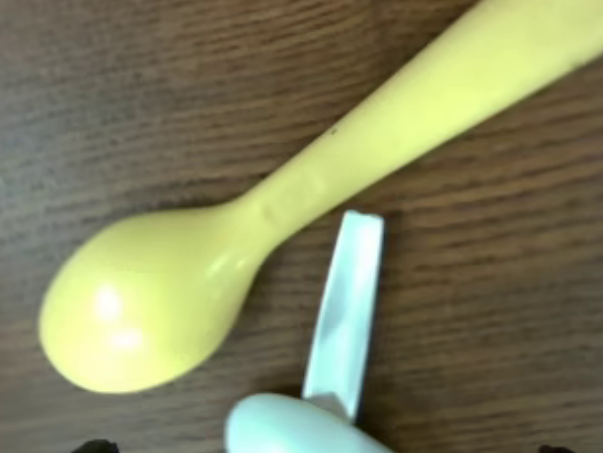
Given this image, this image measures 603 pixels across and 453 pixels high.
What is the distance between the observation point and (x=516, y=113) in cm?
12.2

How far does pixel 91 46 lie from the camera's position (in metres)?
0.131

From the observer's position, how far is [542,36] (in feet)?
0.367

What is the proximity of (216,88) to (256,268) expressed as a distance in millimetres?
37

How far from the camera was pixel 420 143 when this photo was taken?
0.398 ft

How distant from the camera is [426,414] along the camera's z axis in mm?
137

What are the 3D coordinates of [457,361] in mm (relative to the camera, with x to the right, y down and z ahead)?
(33, 28, 133)

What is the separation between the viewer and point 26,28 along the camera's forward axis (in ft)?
0.435

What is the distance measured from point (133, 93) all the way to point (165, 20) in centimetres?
1.6

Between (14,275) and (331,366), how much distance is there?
2.86 inches

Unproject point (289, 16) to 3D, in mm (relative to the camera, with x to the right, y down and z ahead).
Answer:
(-2, -40, 125)

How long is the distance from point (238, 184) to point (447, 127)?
0.044 metres

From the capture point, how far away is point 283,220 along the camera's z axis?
12.7cm

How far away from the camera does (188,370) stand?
143 millimetres

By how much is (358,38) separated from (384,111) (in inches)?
0.61

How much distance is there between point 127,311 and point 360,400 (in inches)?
2.08

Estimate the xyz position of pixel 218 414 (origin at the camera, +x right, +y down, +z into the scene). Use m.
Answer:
(-0.018, 0.042, 0.144)

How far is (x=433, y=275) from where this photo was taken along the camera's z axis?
5.14 inches
